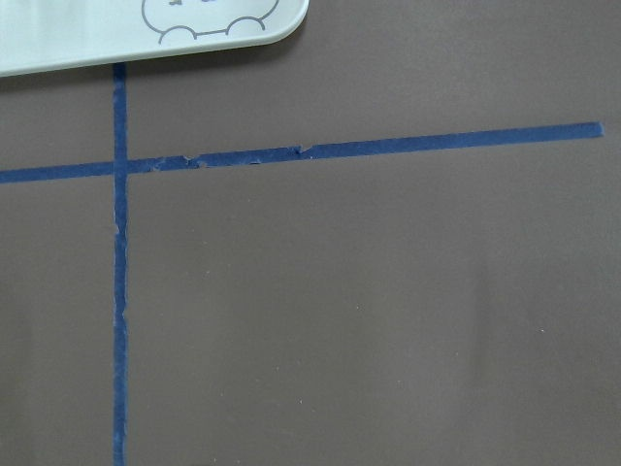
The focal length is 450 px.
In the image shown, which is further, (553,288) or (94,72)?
(94,72)

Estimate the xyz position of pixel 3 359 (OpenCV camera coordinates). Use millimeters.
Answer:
(-222, 92, 321)

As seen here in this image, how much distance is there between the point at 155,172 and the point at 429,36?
0.21m

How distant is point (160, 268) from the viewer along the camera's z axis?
1.027 ft

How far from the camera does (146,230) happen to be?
31.7 centimetres

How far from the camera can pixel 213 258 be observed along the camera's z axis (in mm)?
309

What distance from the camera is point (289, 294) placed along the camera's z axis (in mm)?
301

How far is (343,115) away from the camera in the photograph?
307 millimetres

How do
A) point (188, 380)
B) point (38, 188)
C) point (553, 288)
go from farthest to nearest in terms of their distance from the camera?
point (38, 188), point (188, 380), point (553, 288)

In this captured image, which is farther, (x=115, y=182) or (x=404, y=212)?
(x=115, y=182)

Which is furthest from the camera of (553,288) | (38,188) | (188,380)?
(38,188)

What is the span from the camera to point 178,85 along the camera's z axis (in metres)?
0.32

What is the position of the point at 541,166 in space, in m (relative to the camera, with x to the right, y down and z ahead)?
(0.148, -0.042, 0.289)

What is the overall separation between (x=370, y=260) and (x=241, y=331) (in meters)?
0.10

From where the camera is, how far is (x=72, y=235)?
32.3cm

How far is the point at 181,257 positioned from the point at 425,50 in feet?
0.72

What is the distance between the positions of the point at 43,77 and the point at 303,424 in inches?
12.42

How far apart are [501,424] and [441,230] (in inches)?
4.96

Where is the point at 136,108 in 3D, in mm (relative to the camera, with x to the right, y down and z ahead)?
(-127, -90, 326)

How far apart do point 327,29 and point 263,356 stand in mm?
230

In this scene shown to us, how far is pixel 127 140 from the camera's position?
12.77 inches

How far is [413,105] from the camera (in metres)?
0.30

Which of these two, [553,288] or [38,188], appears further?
[38,188]
